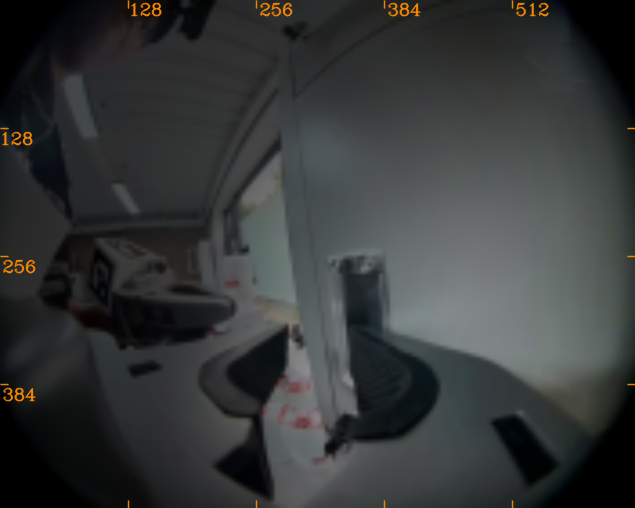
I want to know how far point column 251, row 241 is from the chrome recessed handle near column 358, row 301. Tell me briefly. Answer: My estimate is 239.2 centimetres.
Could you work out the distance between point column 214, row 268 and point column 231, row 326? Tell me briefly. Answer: About 256.4 centimetres apart.
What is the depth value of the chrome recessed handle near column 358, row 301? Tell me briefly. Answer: 9.5 centimetres, roughly.
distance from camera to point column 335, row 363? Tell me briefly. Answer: 10.7 centimetres from the camera.
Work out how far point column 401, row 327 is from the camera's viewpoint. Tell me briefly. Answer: Estimated at 8.3 centimetres.
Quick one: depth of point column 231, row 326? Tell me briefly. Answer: It's about 111.6 centimetres away.
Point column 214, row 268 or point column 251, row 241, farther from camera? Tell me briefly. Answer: Point column 214, row 268, I'd say.
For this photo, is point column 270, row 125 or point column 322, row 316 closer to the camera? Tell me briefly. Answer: Point column 322, row 316 is closer.
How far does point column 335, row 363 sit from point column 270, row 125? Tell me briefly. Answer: Roughly 185.8 centimetres in a straight line.
